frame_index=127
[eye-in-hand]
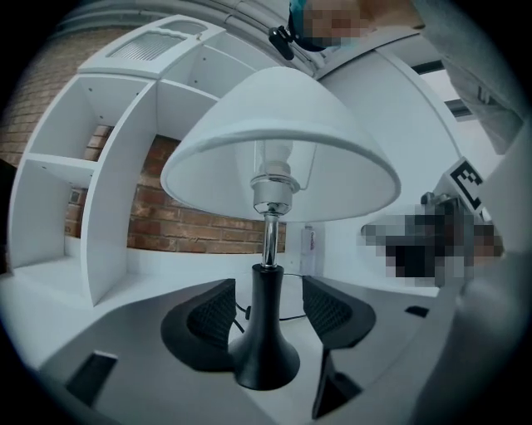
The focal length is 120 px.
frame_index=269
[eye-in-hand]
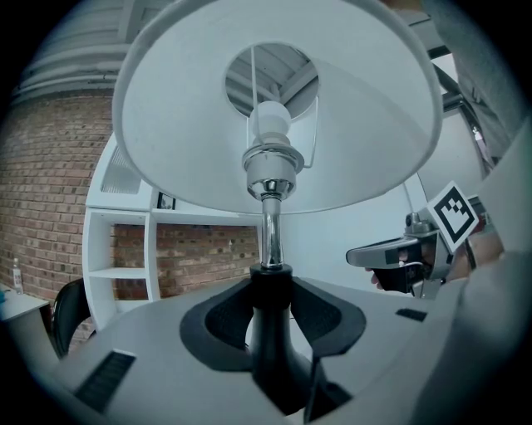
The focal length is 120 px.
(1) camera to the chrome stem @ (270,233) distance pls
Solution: Approx. 10.1 centimetres
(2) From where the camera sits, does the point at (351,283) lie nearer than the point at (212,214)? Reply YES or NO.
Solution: NO
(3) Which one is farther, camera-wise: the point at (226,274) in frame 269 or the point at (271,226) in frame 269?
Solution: The point at (226,274) in frame 269
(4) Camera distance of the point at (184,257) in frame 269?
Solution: Approx. 66.5 centimetres
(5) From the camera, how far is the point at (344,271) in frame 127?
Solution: Approx. 43.5 centimetres
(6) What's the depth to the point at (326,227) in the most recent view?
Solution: Approx. 85.8 centimetres
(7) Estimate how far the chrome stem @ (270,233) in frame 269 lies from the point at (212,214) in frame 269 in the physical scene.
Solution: Approx. 53.0 centimetres
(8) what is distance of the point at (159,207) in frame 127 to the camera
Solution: Approx. 38.7 centimetres
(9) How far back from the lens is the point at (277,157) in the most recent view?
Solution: Approx. 9.6 centimetres
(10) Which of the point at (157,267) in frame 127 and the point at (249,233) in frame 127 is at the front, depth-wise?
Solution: The point at (157,267) in frame 127
